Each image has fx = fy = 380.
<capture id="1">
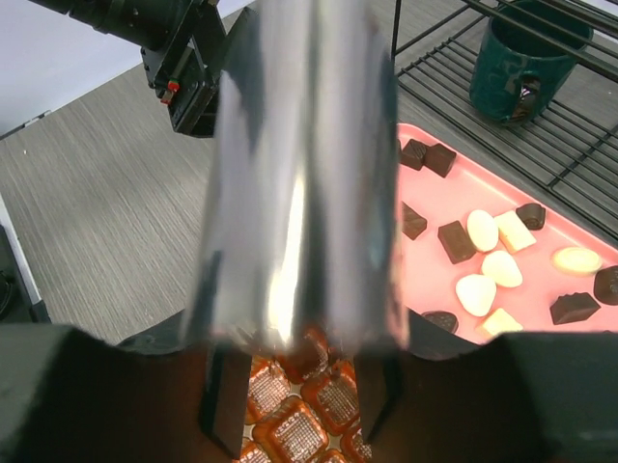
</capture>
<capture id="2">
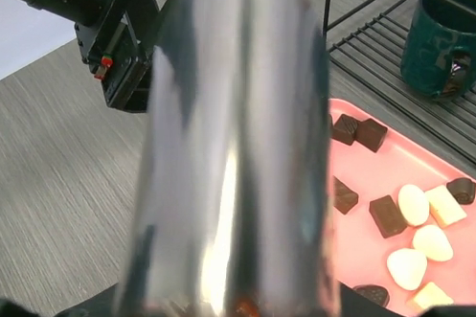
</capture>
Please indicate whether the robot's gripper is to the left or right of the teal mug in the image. left
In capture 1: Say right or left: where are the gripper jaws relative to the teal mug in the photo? left
